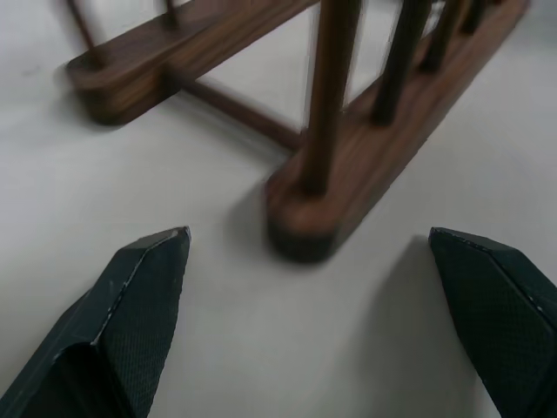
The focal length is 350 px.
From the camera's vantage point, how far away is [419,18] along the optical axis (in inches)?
3.55

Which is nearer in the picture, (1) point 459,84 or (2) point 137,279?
(2) point 137,279

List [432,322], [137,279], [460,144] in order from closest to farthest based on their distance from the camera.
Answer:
[137,279], [432,322], [460,144]

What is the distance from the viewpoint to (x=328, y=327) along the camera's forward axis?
0.090 metres

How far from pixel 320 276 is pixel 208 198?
0.045 m

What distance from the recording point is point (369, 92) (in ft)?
0.402

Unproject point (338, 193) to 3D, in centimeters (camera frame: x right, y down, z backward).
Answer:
(1.6, -0.5, -9.6)

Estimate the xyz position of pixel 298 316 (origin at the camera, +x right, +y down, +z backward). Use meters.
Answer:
(0.005, 0.028, -0.092)

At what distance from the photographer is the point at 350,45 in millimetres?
67

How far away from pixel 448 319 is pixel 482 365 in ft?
0.063

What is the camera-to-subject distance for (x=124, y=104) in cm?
13.4

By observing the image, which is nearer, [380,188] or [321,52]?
[321,52]

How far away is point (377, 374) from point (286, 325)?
0.082 feet

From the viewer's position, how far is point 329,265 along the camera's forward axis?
3.99 inches

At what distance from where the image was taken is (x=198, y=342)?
0.286 ft

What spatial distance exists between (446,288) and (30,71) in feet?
0.625

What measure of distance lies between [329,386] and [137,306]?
4.8cm

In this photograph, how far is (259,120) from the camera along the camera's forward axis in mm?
129

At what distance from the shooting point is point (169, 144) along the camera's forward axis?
13.2 cm

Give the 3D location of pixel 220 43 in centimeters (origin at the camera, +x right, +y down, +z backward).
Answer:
(-2.7, -7.8, -15.9)

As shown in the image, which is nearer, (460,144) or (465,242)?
(465,242)

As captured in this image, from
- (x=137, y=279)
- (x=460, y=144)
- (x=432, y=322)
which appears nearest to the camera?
(x=137, y=279)

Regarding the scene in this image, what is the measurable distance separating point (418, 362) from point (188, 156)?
9.9 centimetres
